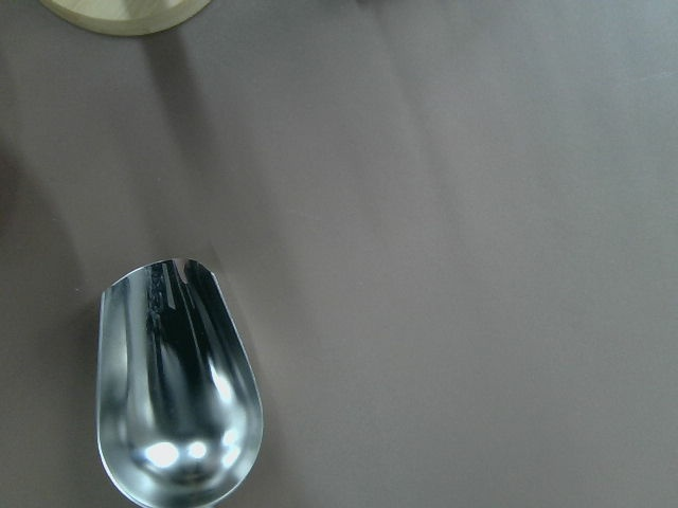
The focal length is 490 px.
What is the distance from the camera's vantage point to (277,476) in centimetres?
33.5

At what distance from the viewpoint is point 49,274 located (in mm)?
318

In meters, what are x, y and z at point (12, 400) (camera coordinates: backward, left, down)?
(-0.321, 0.216, 0.098)

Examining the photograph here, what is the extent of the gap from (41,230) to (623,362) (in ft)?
1.33

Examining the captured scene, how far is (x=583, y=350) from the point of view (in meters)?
0.34

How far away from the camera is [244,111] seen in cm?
32.1

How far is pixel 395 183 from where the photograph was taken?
0.33 metres

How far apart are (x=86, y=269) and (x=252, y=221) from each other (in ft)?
0.37

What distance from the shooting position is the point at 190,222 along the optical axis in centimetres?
32.2

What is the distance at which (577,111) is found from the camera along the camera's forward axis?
335 mm

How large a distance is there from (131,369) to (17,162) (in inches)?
6.03

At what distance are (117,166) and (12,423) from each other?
0.18 m

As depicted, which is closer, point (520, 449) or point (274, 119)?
point (274, 119)

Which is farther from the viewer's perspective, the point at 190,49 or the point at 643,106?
the point at 643,106

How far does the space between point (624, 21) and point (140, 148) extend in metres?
0.34

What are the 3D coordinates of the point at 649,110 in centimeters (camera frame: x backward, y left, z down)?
(-33.8, -21.4, -9.8)

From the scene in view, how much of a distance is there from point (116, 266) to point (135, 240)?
0.02 m

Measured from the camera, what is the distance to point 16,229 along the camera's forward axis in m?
0.32

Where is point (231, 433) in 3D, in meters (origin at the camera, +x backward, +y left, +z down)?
(-0.301, 0.067, 0.111)

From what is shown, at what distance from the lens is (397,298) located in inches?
13.14

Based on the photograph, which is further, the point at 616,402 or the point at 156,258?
the point at 616,402
